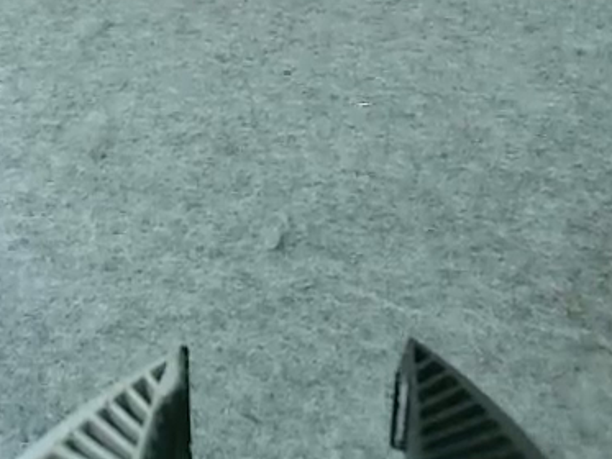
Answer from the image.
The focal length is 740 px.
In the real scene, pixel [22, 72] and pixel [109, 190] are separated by 117 mm, point to point.
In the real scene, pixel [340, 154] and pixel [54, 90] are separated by 164 mm, point to point.
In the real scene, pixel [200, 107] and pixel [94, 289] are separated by 129 mm, point to point.
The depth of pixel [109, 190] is 348 mm.
